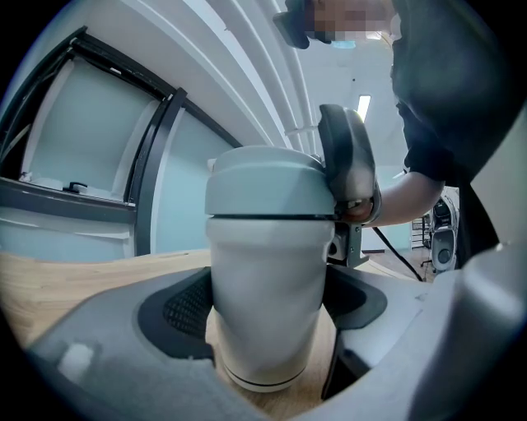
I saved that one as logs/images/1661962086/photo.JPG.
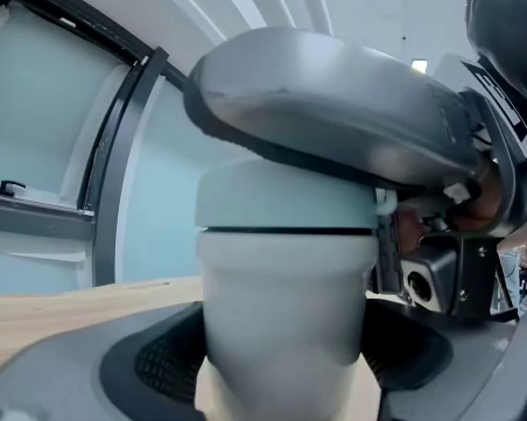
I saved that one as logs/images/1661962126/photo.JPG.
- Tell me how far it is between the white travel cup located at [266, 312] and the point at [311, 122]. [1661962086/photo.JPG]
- Straight line: 166.0 cm.
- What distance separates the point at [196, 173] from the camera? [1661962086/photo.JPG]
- The depth is 93.0 cm.
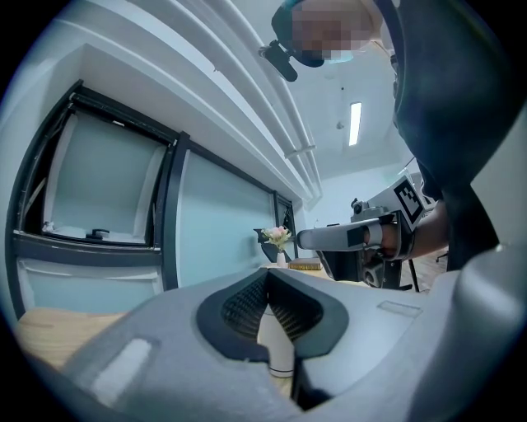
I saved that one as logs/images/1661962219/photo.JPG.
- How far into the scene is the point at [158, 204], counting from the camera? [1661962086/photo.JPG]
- That's 65.1 cm.
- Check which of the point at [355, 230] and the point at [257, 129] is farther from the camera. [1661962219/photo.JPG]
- I think the point at [257, 129].
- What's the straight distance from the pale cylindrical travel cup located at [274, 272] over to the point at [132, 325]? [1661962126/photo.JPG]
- I get 8.4 cm.
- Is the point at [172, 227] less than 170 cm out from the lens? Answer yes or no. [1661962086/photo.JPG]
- Yes.
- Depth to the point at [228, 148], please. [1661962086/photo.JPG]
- That's 126.8 cm.
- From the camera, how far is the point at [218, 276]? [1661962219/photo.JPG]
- Its depth is about 99.0 cm.
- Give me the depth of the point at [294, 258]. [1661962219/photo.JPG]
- It's 275.6 cm away.
